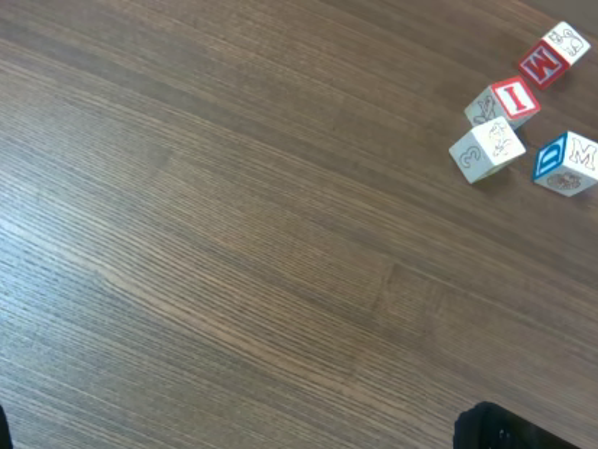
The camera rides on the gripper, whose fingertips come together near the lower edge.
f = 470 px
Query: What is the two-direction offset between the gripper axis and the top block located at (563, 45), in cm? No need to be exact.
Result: The gripper should go 25 cm right and 6 cm up.
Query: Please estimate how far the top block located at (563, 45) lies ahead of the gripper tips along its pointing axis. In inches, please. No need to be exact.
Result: Around 13 in forward.
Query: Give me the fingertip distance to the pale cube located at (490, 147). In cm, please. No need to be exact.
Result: 30 cm in a straight line.
